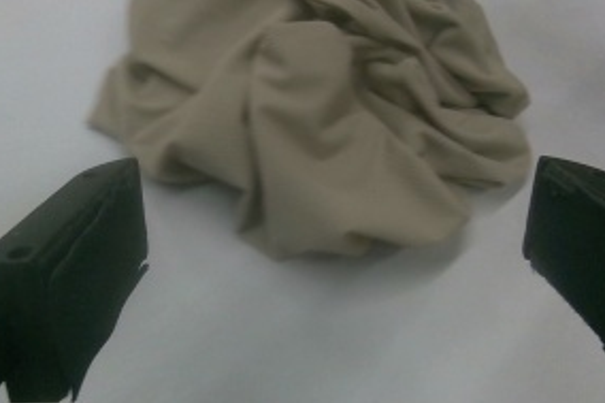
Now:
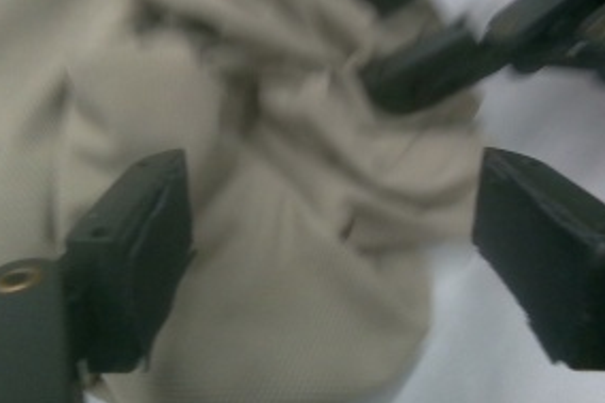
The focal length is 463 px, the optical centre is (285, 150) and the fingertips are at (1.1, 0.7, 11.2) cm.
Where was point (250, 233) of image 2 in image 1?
[359, 145]
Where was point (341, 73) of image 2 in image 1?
[425, 57]
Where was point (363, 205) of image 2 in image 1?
[433, 138]
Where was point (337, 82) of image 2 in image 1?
[423, 62]
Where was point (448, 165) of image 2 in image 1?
[493, 128]
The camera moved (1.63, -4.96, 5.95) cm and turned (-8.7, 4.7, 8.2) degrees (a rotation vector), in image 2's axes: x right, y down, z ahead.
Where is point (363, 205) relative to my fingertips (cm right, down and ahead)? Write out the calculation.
Match in image 1: (433, 138)
Lens distortion: small
Without the rotation = (433, 138) rotated by (8.7, -4.7, -8.2) degrees = (386, 50)
Parallax in y = 50 − 205 = -155 px
Pixels from centre = 50 − 150 = -100 px
Depth = (focal length × move down − pixels from centre × move ahead) ÷ parallax = (463 × (-4.96) − (-100) × 5.95) ÷ (-155) = (-2296.48 − (-595)) ÷ (-155) = -1701.48 ÷ (-155) = 11.0 cm
Right of the camera = (x − centre x) × depth ÷ focal length = (363 − 285) × 11.0 ÷ 463 = 1.9 cm
Down from the camera = (y − centre y) × depth ÷ focal length = (205 − 150) × 11.0 ÷ 463 = 1.3 cm
From the fingertips = (right, down, depth) − fingertips = (1.9, 1.3, 11.0) − (1.1, 0.7, 11.2) = (0.8, 0.6, -0.2) cm
Is that point where the fingertips would close? yes
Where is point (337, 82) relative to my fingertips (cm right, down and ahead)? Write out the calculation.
Match in image 1: (423, 62)
Lens distortion: small
Without the rotation = (423, 62) rotated by (8.7, -4.7, -8.2) degrees = (368, -28)
Parallax in y = -28 − 82 = -110 px
Pixels from centre = -28 − 150 = -178 px
Depth = (focal length × move down − pixels from centre × move ahead) ÷ parallax = (463 × (-4.96) − (-178) × 5.95) ÷ (-110) = (-2296.48 − (-1059.1)) ÷ (-110) = -1237.38 ÷ (-110) = 11.2 cm
Right of the camera = (x − centre x) × depth ÷ focal length = (337 − 285) × 11.2 ÷ 463 = 1.3 cm
Down from the camera = (y − centre y) × depth ÷ focal length = (82 − 150) × 11.2 ÷ 463 = -1.6 cm
From the fingertips = (right, down, depth) − fingertips = (1.3, -1.6, 11.2) − (1.1, 0.7, 11.2) = (0.2, -2.3, 0.0) cm
Is that point where the fingertips would close? no
